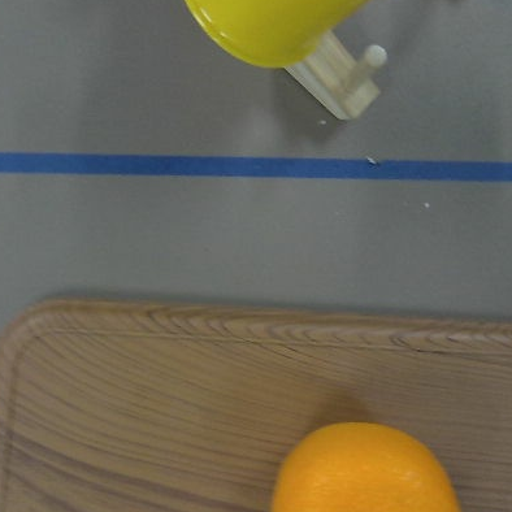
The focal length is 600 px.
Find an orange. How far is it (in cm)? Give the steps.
Pixel: (358, 482)
Edge pixels: (277, 483), (450, 483)
Size in pixels = 450 - 277 = 173 px
Actual size ~ 6.9 cm
Distance = focal length * actual size / size in pixels = 600 * 6.9 / 173 = 23.9 cm
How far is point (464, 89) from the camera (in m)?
0.297
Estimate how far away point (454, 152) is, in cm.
29.6
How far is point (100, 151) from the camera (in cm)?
28.3
